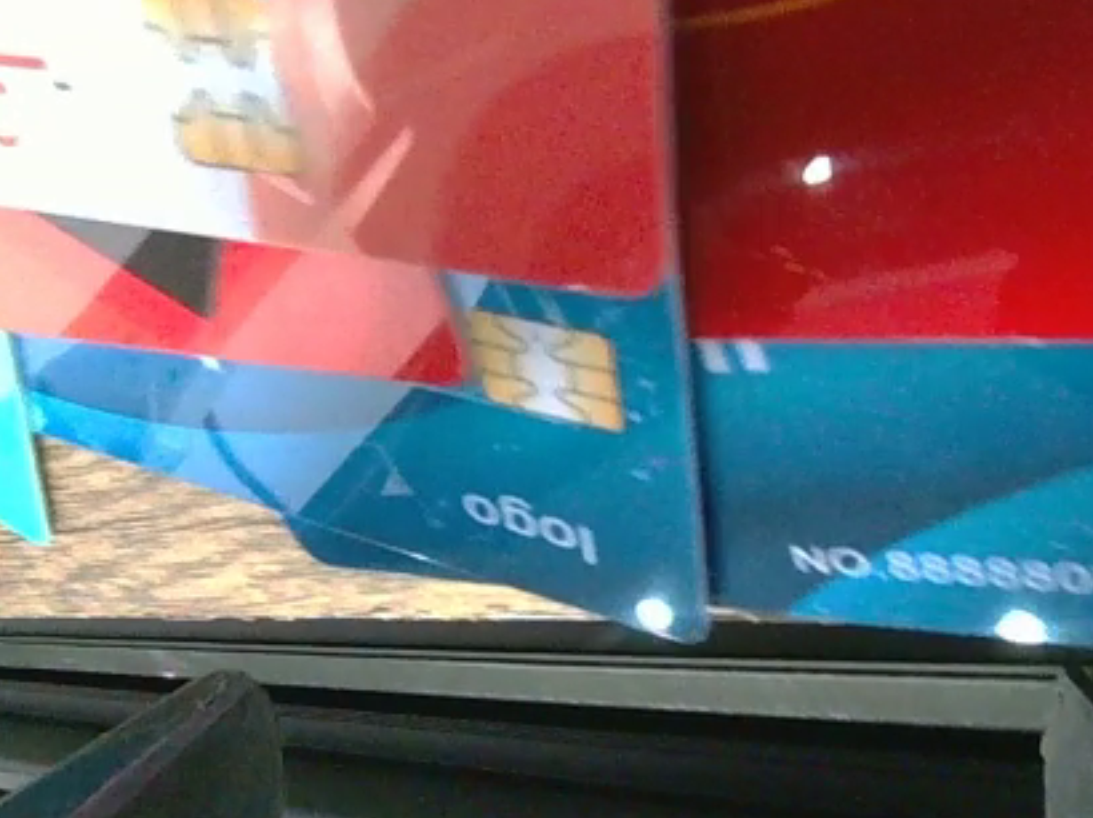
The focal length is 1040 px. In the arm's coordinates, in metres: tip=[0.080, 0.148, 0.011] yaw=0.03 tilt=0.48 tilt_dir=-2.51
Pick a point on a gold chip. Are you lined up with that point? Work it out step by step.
Gold chip: at (201, 11)
Going straight down, the gripper lands at: (717, 623)
Offset right in the image ≈ -0.026 m
Offset up in the image ≈ 0.065 m
Image right, in the arm's axes = (cos(yaw), sin(yaw)) = (cos(0.03), sin(0.03)) = (1.000, 0.030)
Image up, in the arm's axes = (-sin(yaw), cos(yaw)) = (-0.030, 1.000)
Move = offset right · image right + offset up · image up = -0.026 · (1.000, 0.030) + 0.065 · (-0.030, 1.000) = (-0.028, 0.064) m
New position = tip + move = (0.080, 0.148) + (-0.028, 0.064) = (0.052, 0.212) m
Length of the move = √((-0.028)² + 0.064²) = 0.070 m
Lined up (within 0.02 m)? 0.070 ≥ 0.02, so no
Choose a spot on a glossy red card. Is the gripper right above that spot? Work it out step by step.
Glossy red card: at (1001, 41)
Going straight down, the gripper lands at: (717, 623)
Offset right in the image ≈ 0.016 m
Offset up in the image ≈ 0.069 m
Image right, in the arm's axes = (cos(yaw), sin(yaw)) = (cos(0.03), sin(0.03)) = (1.000, 0.030)
Image up, in the arm's axes = (-sin(yaw), cos(yaw)) = (-0.030, 1.000)
Move = offset right · image right + offset up · image up = 0.016 · (1.000, 0.030) + 0.069 · (-0.030, 1.000) = (0.014, 0.069) m
New position = tip + move = (0.080, 0.148) + (0.014, 0.069) = (0.094, 0.217) m
Length of the move = √(0.014² + 0.069²) = 0.070 m
Lined up (within 0.02 m)? 0.070 ≥ 0.02, so no
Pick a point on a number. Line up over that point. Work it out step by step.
Number: at (1003, 574)
Going straight down, the gripper lands at: (717, 623)
Offset right in the image ≈ 0.023 m
Offset up in the image ≈ 0.032 m
Image right, in the arm's axes = (cos(yaw), sin(yaw)) = (cos(0.03), sin(0.03)) = (1.000, 0.030)
Image up, in the arm's axes = (-sin(yaw), cos(yaw)) = (-0.030, 1.000)
Move = offset right · image right + offset up · image up = 0.023 · (1.000, 0.030) + 0.032 · (-0.030, 1.000) = (0.022, 0.033) m
New position = tip + move = (0.080, 0.148) + (0.022, 0.033) = (0.102, 0.181) m
Length of the move = √(0.022² + 0.033²) = 0.040 m
Lined up before the move (within 0.02 m)? 0.040 ≥ 0.02, so no
